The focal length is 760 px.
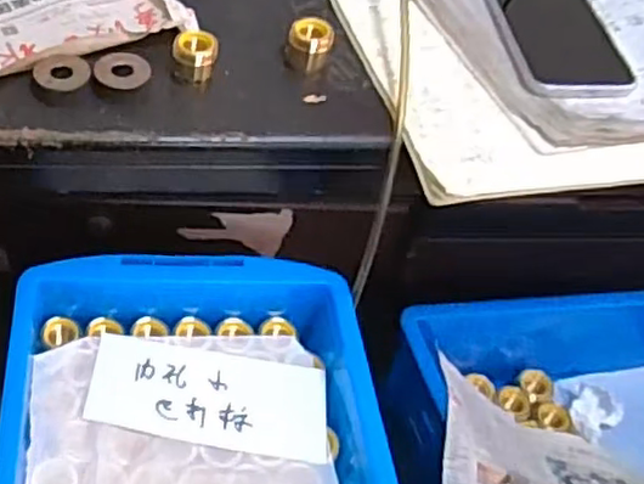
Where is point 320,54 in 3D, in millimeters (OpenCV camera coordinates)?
(-4, -138, 561)

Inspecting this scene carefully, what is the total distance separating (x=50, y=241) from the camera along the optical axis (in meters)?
0.660

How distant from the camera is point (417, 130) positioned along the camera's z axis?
0.544 m

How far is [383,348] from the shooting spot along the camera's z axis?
733 millimetres

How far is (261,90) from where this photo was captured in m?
0.555

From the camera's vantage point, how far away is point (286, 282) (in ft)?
1.925

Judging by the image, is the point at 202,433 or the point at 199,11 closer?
the point at 202,433

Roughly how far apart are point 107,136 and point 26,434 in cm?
20.1

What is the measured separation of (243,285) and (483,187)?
0.186 m

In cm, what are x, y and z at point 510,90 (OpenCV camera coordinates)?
(12.9, -11.1, 58.4)

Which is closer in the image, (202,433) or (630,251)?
(202,433)

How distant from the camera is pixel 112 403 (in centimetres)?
52.0

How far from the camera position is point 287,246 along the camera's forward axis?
70.9 centimetres

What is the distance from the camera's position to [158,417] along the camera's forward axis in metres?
0.525

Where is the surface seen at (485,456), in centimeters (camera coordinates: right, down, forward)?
(11.0, 15.4, 62.4)

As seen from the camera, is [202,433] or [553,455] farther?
[553,455]

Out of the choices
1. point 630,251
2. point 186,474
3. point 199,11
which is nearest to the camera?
point 186,474

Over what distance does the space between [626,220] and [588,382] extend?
15.4 cm

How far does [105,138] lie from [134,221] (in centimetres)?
19.6

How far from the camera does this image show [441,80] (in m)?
0.585

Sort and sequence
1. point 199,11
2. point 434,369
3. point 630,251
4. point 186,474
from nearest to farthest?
point 186,474 → point 199,11 → point 434,369 → point 630,251

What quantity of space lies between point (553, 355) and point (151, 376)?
0.429 metres

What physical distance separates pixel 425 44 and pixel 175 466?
1.188ft
